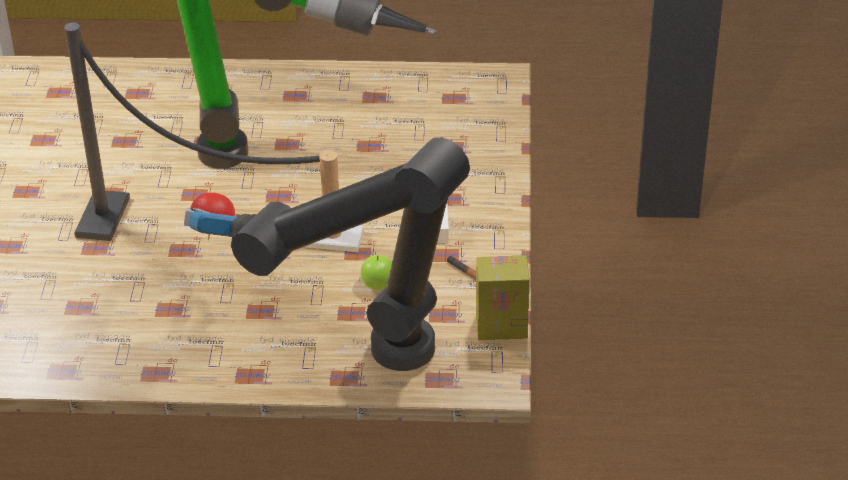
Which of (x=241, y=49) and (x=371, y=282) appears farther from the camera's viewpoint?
(x=241, y=49)

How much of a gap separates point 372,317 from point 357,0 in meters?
0.62

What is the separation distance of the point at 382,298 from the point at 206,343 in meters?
0.32

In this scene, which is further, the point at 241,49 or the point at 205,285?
the point at 241,49

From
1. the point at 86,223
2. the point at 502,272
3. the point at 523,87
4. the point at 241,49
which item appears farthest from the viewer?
the point at 241,49

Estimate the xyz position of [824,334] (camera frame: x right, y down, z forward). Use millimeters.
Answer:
(931, 220, 4298)

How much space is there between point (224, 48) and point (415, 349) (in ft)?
8.04

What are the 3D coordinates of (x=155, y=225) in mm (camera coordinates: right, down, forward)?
(-470, -25, 3233)

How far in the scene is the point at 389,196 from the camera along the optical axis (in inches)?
106.29

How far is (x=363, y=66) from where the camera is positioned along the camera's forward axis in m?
3.59

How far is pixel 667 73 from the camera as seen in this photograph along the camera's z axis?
433.9 cm

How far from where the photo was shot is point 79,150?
11.153 ft

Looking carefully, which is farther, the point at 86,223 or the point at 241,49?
the point at 241,49

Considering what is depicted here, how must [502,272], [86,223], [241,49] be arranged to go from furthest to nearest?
[241,49]
[86,223]
[502,272]

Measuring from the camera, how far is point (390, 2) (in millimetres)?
5385

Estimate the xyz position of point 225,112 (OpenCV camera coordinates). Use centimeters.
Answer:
(-35.2, -22.6, 327.8)

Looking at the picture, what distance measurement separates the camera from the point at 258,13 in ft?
17.37

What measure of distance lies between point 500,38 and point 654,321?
1.22m

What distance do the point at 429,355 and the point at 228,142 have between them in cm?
64.1

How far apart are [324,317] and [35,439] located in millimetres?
1275

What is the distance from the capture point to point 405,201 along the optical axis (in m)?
2.71

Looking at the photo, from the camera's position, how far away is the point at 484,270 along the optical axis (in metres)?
2.94

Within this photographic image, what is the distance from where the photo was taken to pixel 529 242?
10.455 ft
